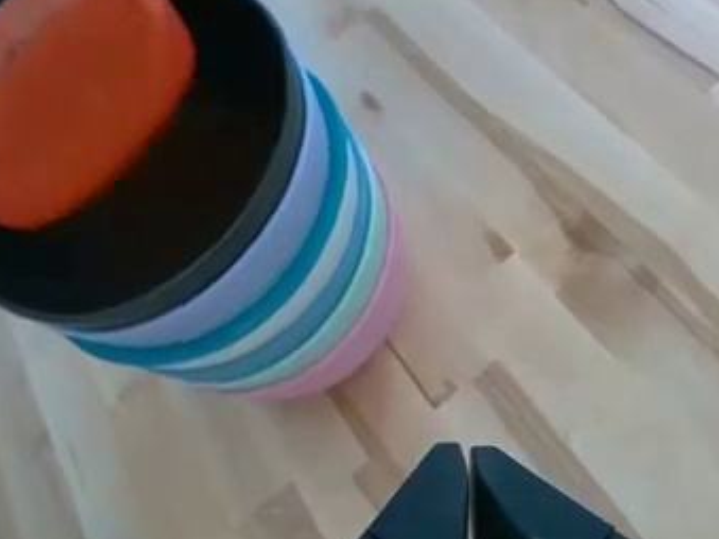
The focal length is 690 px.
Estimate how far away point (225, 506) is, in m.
0.40
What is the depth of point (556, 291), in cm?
36.5
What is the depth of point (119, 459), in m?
0.43
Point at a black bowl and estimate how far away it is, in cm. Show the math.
Location: (92, 272)
Edges: (15, 312), (281, 35)
Size in the image = √((281 − 15)² + (312 − 35)²) = 384 px
Real size ≈ 13.9 cm
Distance from the camera = focal length × real size ÷ size in the image = 690 × 13.9 ÷ 384 = 25.0 cm
